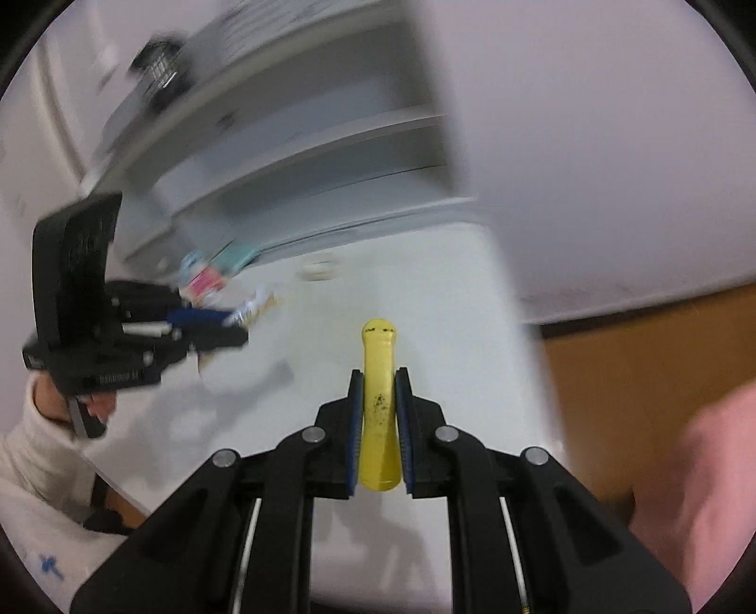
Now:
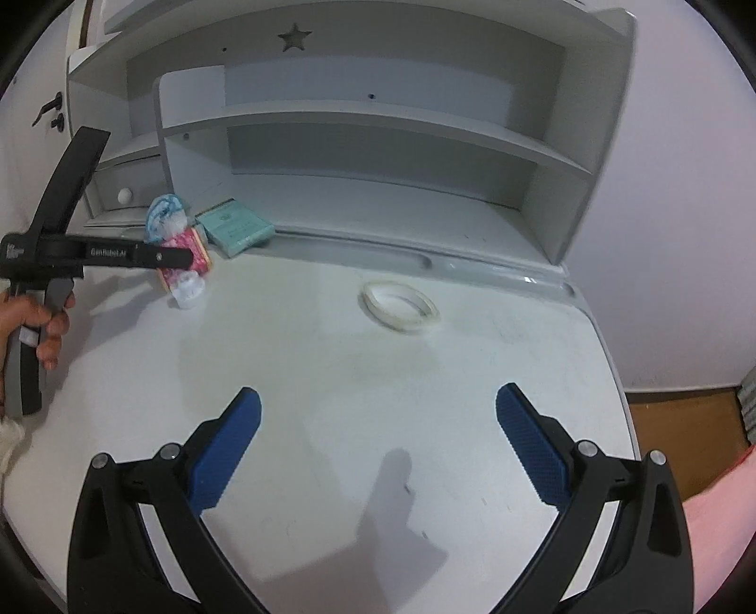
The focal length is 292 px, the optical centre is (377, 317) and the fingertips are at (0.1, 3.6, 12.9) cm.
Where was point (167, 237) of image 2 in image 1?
[192, 278]
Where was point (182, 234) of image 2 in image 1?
[200, 273]
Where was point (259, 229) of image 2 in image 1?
[248, 253]
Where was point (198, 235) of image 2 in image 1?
[214, 269]
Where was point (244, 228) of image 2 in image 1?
[240, 255]
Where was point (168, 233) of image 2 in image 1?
[193, 276]
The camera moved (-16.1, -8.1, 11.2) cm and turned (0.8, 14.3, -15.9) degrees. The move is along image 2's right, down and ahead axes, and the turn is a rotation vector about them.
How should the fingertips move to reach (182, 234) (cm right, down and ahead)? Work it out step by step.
Same point in image 1: (200, 273)
Lens distortion: too large to triangulate
Depth by eye ≈ 22.4 cm
Right of the camera ≈ -18.6 cm
Down from the camera ≈ -8.0 cm
Offset = (right, down, depth) - fingertips = (-18.6, -8.0, 22.4) - (0.1, 3.6, 12.9) = (-18.7, -11.6, 9.5) cm
If I closed now, would that point be between the fingertips? no
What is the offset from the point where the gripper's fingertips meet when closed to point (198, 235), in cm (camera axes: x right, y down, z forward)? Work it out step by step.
Same point in image 1: (214, 269)
Lens distortion: too large to triangulate
Depth by eye ≈ 23.4 cm
Right of the camera ≈ -17.2 cm
Down from the camera ≈ -7.9 cm
Offset = (right, down, depth) - fingertips = (-17.2, -7.9, 23.4) - (0.1, 3.6, 12.9) = (-17.3, -11.5, 10.5) cm
If I closed now, would that point be between the fingertips? no
